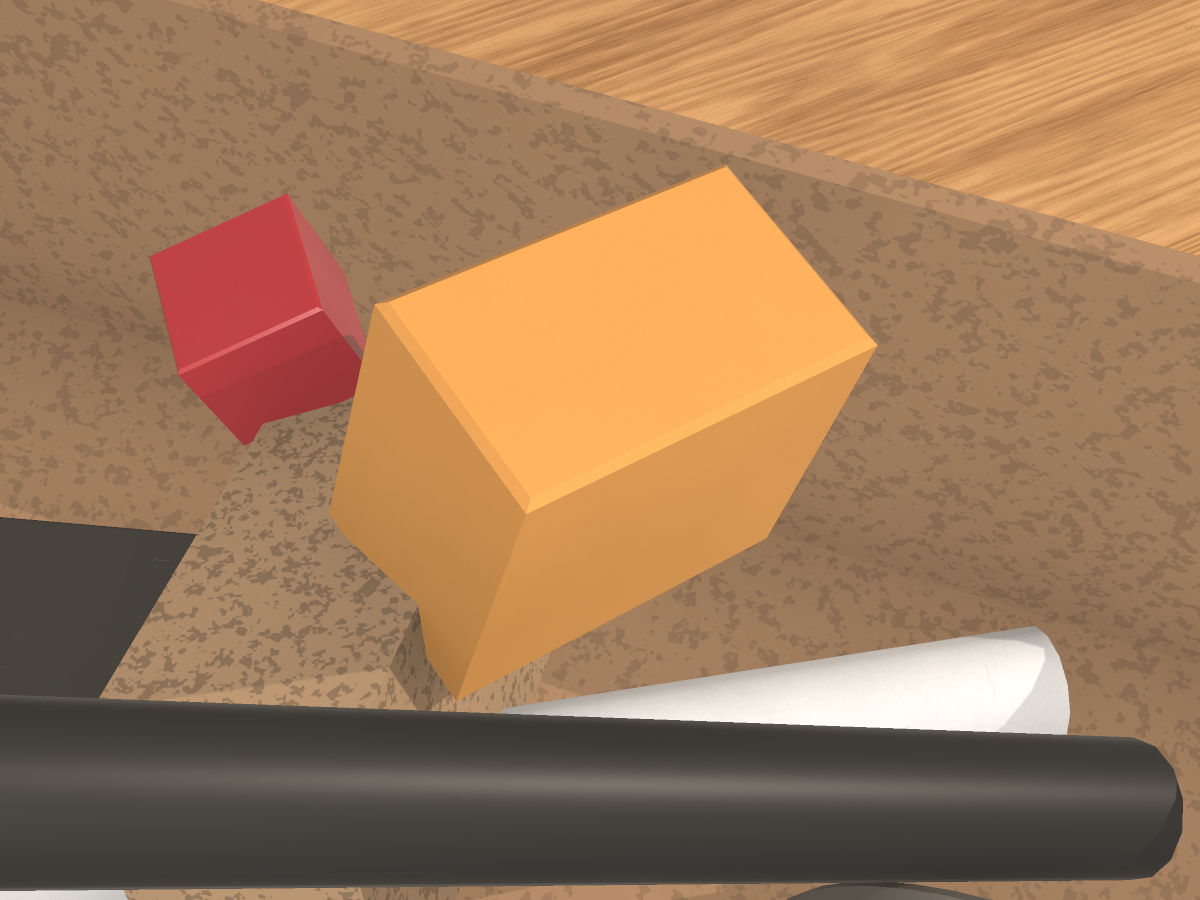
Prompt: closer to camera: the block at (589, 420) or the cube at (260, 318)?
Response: block

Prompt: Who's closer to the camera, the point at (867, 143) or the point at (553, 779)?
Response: point at (553, 779)

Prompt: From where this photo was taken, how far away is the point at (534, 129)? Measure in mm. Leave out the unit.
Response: 363

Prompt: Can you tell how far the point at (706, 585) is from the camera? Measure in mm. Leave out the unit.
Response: 436

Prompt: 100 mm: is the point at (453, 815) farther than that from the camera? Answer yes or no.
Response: Yes.

